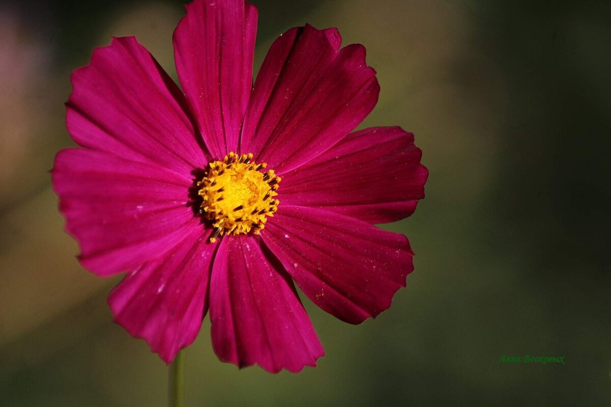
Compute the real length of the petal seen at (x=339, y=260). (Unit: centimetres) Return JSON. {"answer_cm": 2.5}
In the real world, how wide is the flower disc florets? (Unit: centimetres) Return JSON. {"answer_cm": 1.4}
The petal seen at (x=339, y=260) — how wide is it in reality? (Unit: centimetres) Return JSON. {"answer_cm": 1.6}
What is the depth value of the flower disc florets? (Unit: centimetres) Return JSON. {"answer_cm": 14.7}
